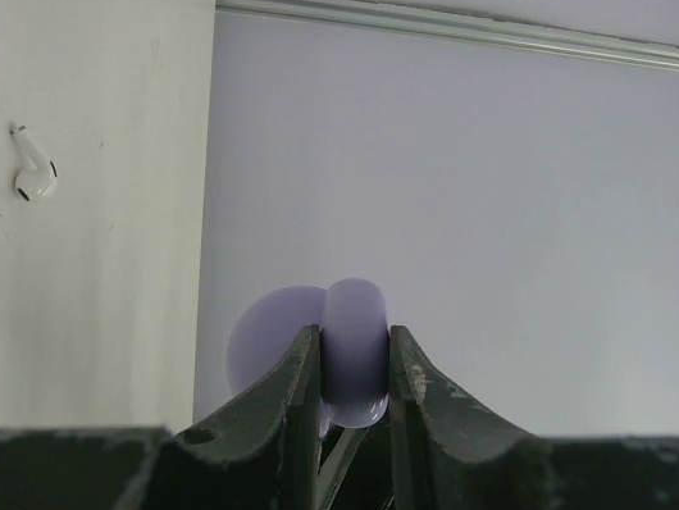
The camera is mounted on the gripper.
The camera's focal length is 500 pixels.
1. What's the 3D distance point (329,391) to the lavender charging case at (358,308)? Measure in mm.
Best guess: 24 mm.
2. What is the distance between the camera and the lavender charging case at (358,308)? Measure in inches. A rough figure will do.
Its depth is about 6 in.
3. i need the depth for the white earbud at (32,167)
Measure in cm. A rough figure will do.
It's 23 cm away.
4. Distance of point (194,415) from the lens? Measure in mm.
Around 771 mm.
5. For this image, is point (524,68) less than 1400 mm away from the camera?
yes
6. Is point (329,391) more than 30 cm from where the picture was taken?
no
